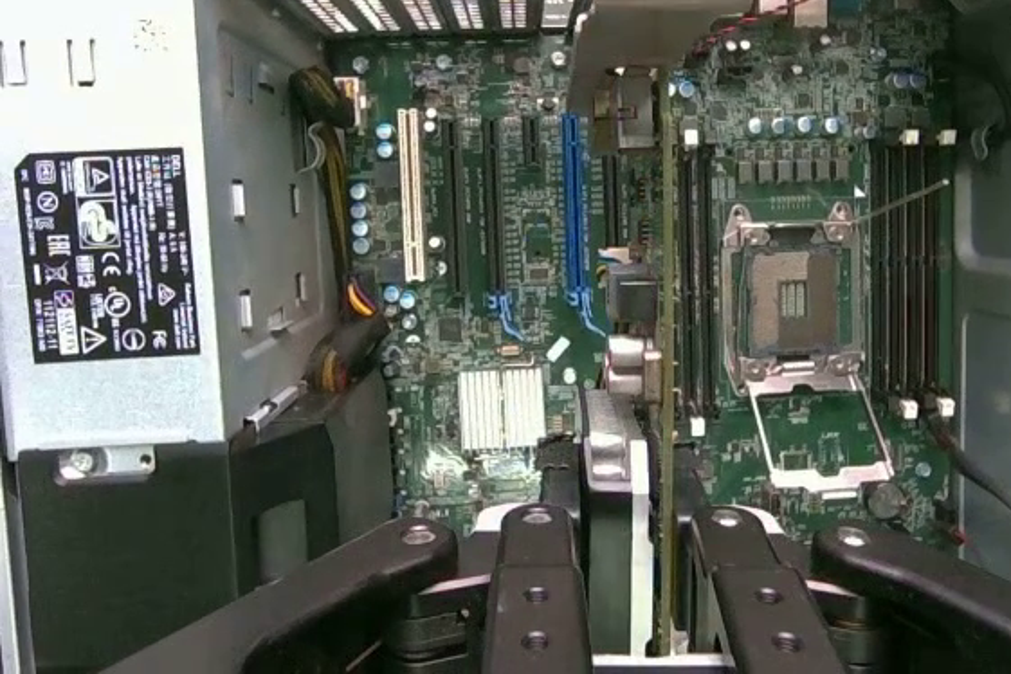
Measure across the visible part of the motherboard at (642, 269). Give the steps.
Real span ≈ 31.1 cm
Endpoints: (362, 278), (949, 261)
Span in pixels = √((949 - 362)² + (278 - 261)²) = 587 px
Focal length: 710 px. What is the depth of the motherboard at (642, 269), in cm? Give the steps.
Depth = focal length · real span / span in pixels = 710 · 31.1 / 587 = 37.6 cm
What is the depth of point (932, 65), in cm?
37.9
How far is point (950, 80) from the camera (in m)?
0.379
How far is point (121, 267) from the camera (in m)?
0.217
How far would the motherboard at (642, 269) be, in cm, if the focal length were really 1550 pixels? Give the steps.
Depth = focal length · real span / span in pixels = 1550 · 31.1 / 587 = 82.1 cm
